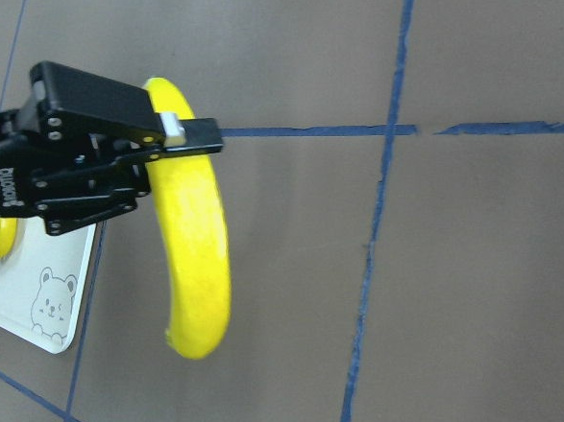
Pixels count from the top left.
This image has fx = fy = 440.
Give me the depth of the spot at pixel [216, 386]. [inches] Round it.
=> 19 in
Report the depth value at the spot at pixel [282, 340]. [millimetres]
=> 441 mm
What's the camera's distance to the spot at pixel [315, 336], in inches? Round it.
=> 17 in
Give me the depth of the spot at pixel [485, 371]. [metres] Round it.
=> 0.34 m
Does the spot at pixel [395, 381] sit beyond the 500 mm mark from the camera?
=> nope
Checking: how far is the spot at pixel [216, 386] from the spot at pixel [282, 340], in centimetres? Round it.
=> 10 cm
